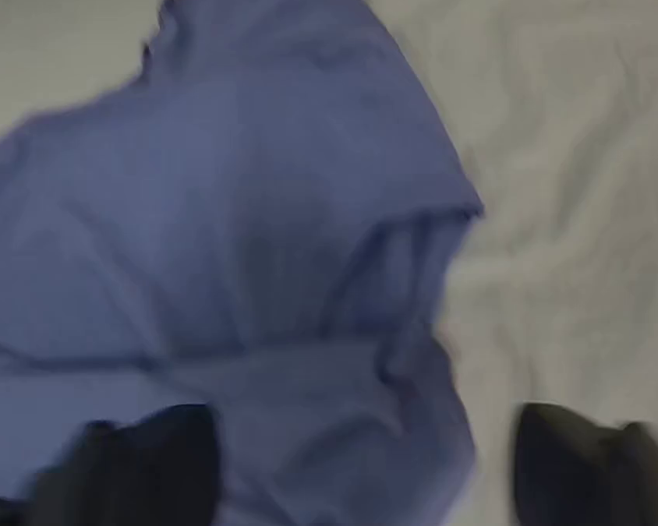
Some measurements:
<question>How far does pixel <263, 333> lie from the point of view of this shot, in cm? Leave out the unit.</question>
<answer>21.8</answer>
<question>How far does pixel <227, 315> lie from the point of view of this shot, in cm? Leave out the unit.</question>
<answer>22.5</answer>
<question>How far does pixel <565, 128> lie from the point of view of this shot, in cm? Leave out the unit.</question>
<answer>23.5</answer>
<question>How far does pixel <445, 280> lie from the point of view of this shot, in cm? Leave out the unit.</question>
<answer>22.0</answer>
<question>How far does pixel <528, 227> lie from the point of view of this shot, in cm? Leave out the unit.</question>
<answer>22.2</answer>
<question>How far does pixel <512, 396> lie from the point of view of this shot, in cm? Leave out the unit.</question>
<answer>19.4</answer>
